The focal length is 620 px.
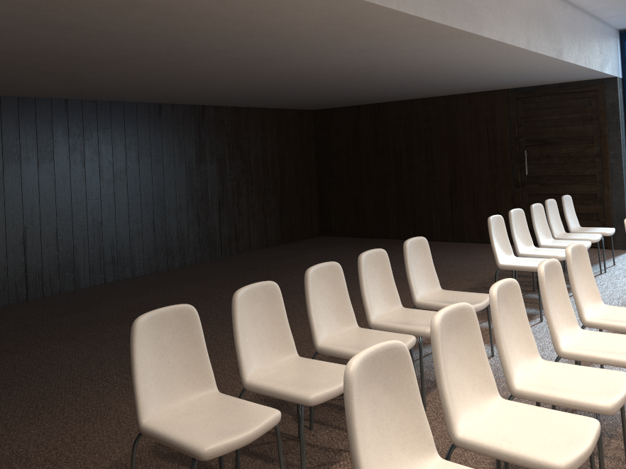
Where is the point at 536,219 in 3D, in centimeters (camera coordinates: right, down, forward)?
(250, -17, 700)

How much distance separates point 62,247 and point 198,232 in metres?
2.26

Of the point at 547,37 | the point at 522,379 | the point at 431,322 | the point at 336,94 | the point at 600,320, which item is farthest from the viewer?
the point at 336,94

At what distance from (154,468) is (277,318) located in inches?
38.0

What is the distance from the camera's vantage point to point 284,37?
14.9ft

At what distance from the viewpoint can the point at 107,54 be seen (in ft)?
15.9

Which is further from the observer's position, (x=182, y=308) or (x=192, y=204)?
(x=192, y=204)

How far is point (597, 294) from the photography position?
4.21 meters

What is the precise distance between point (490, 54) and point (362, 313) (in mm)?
2825

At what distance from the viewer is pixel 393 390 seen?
2267 millimetres

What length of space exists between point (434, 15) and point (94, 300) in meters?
5.27

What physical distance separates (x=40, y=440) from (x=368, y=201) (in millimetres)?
8269

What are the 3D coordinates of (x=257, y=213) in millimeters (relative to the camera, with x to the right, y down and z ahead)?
(-962, -373, 10803)

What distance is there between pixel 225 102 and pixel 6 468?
22.3ft

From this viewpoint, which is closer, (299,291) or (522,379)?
(522,379)

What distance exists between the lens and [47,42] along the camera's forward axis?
4.25 m

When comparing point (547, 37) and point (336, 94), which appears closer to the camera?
point (547, 37)

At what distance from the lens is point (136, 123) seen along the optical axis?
8.74 meters

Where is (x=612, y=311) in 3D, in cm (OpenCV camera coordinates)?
(192, 49, 410)

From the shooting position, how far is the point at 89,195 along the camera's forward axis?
8.23 m

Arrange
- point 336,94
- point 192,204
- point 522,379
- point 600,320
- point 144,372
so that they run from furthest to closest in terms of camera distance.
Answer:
point 192,204, point 336,94, point 600,320, point 522,379, point 144,372

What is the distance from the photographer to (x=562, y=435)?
248 centimetres

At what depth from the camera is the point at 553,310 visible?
360 cm
